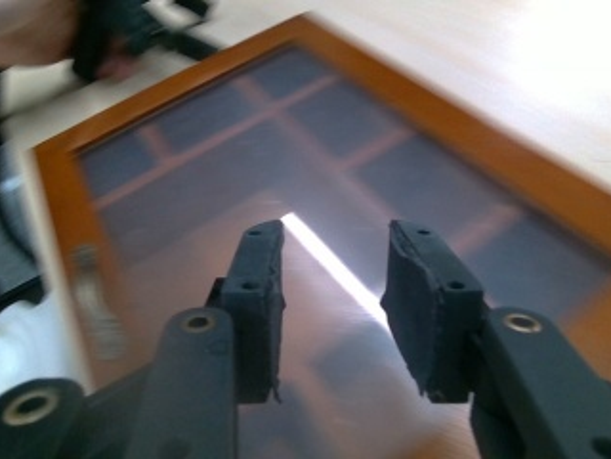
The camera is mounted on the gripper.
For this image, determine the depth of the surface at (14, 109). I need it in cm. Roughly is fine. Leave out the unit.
40
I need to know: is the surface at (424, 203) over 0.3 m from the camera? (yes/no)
No.
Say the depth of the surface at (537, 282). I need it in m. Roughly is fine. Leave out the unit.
0.20
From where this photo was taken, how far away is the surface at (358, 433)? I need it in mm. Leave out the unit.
173
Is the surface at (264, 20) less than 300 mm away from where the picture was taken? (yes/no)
No.
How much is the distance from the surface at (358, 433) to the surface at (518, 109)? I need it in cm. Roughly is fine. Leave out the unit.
22
